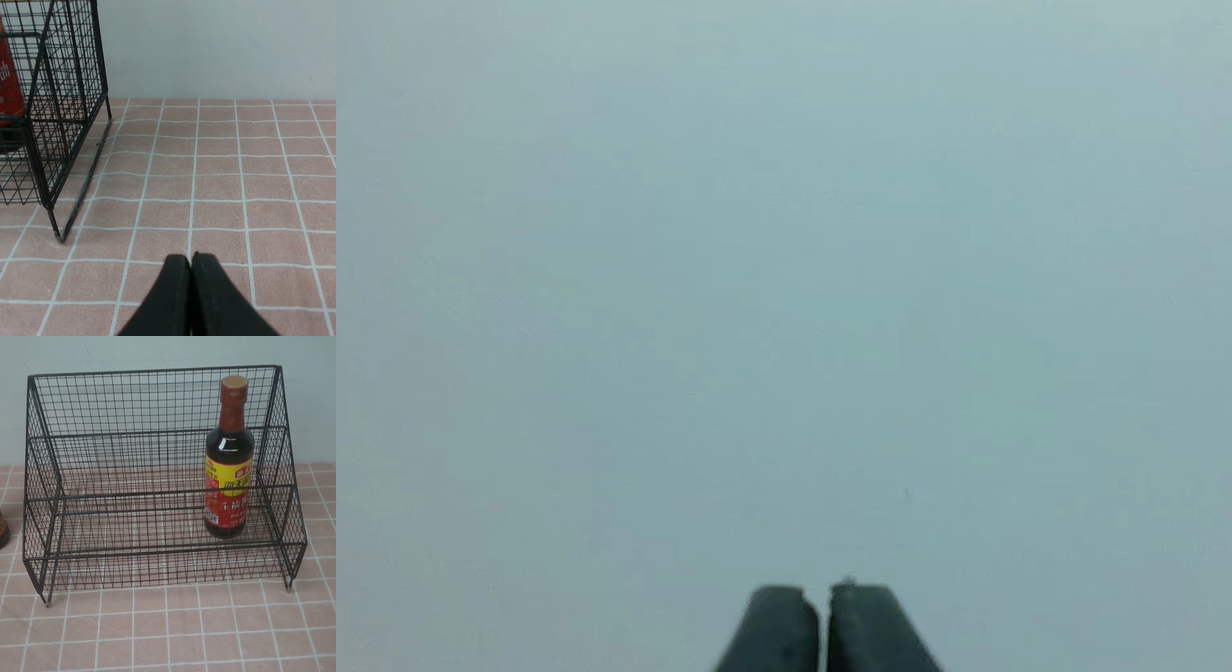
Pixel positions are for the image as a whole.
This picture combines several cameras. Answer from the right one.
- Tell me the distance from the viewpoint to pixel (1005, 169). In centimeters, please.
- It's 34.6 cm away.
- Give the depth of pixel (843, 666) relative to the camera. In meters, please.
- Roughly 0.097 m from the viewpoint.
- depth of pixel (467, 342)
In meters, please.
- It's roughly 0.337 m from the lens.
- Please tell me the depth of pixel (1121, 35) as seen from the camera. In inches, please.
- 13.8 in from the camera.
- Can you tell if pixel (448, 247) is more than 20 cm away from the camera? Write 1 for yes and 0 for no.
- 1
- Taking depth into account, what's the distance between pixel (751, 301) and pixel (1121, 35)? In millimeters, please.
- The distance is about 134 mm.
